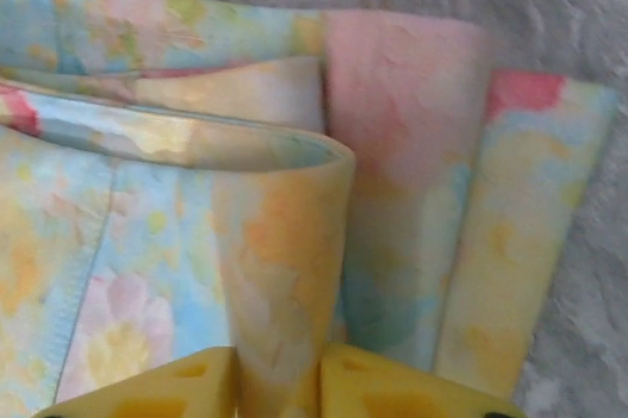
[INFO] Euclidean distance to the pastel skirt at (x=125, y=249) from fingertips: 6.2 centimetres
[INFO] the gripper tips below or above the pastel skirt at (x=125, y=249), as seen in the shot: below
